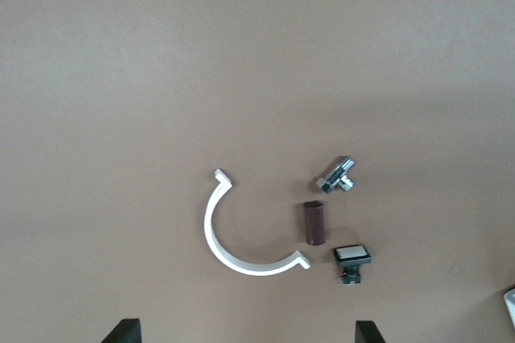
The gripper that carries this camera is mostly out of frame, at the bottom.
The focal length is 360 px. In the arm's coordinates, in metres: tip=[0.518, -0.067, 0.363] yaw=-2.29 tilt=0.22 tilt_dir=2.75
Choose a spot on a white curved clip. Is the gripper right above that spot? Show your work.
White curved clip: at (233, 263)
Going straight down, the gripper lands at: (244, 173)
Error right in the picture: about -0.022 m
Error up in the picture: about -0.133 m
Picture right, in the arm's axes = (cos(yaw), sin(yaw)) = (cos(-2.29), sin(-2.29)) = (-0.659, -0.752)
Picture up, in the arm's axes = (-sin(yaw), cos(yaw)) = (0.752, -0.659)
Move = error right * picture right + error up * picture up = -0.022 * (-0.659, -0.752) + (-0.133) * (0.752, -0.659) = (-0.086, 0.104) m
New position = tip + move = (0.518, -0.067) + (-0.086, 0.104) = (0.432, 0.037) m
Length of the move = sqrt((-0.086)^2 + 0.104^2) = 0.135 m
Lined up (within 0.02 m)? 0.135 >= 0.02, so no
